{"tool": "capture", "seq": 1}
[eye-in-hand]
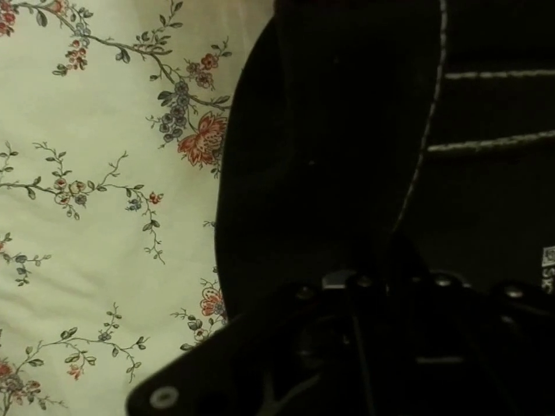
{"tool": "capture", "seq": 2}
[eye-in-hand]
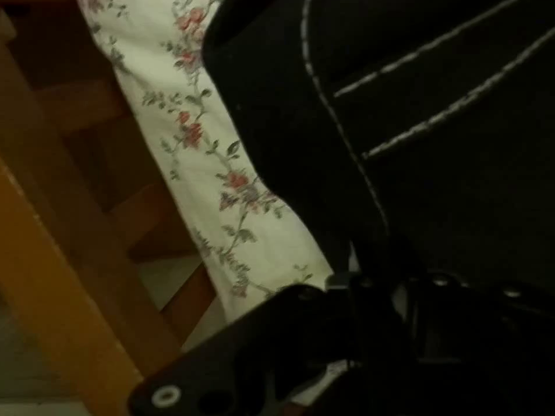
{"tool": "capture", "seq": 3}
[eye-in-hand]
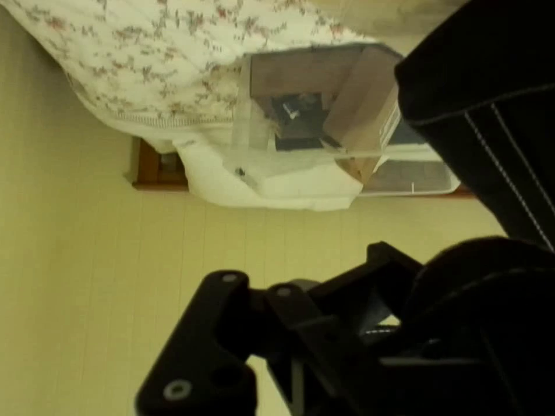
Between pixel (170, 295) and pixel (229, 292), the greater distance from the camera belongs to pixel (170, 295).
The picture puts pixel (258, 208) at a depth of 65 in.
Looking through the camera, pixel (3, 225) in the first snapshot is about 12 in away.
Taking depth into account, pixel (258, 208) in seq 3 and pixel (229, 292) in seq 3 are 60 in apart.
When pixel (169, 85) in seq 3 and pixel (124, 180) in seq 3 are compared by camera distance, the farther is pixel (124, 180) in seq 3.
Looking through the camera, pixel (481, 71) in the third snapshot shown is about 14 in away.
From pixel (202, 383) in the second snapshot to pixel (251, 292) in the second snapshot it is 11 in.
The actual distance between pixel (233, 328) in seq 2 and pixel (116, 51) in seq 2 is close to 12 in.
